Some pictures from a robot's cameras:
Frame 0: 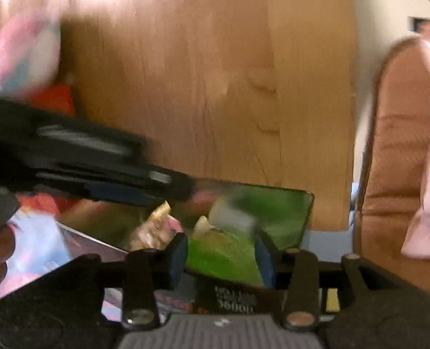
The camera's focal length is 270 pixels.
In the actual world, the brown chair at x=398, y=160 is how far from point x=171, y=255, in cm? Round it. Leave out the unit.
29
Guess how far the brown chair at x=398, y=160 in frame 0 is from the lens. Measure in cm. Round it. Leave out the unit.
26
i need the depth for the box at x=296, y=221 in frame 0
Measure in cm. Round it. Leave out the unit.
19
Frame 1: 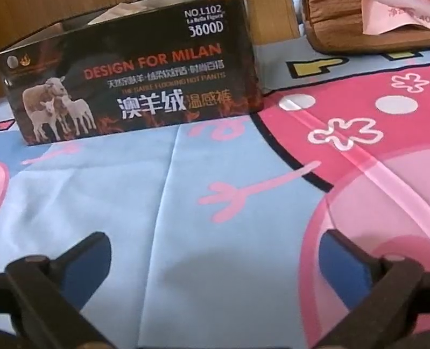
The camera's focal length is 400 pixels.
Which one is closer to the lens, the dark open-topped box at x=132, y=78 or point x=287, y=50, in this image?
dark open-topped box at x=132, y=78
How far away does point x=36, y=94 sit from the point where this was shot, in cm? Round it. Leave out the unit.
28
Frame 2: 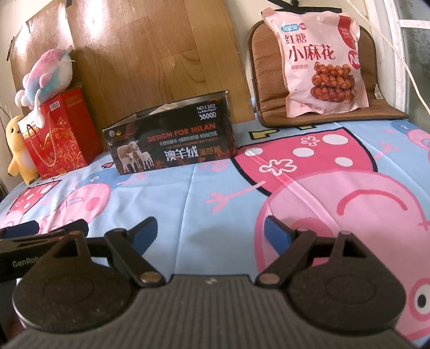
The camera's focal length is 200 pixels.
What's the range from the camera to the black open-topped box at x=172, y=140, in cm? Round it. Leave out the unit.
27
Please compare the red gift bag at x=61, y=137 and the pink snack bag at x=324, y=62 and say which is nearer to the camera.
pink snack bag
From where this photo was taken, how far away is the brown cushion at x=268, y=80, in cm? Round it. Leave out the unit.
40
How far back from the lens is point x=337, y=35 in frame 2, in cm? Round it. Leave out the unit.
27
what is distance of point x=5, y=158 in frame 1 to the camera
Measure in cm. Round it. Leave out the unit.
29
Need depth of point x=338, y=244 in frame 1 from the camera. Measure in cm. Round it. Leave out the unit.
12
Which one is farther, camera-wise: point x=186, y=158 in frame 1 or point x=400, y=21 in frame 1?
point x=400, y=21 in frame 1
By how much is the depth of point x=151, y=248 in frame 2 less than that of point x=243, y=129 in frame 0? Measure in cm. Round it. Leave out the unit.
17
